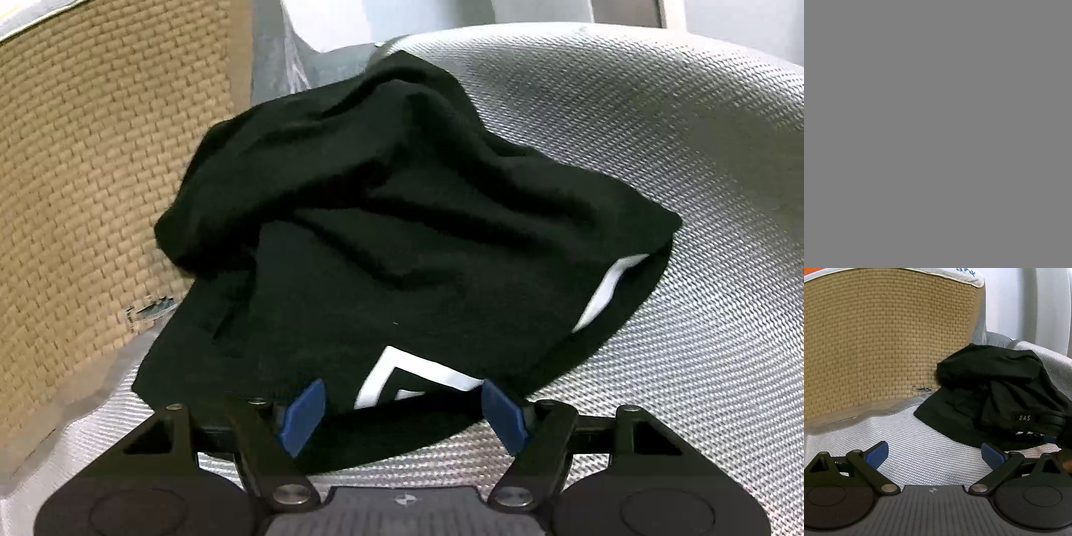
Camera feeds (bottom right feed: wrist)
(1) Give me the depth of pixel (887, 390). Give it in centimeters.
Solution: 39.4
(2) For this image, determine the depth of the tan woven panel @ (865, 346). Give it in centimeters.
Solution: 32.4
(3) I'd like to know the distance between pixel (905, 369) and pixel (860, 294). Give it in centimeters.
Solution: 24.6
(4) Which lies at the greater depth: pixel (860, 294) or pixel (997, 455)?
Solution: pixel (860, 294)
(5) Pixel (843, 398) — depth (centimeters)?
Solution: 34.4
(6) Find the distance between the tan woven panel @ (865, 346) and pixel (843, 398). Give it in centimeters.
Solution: 15.1
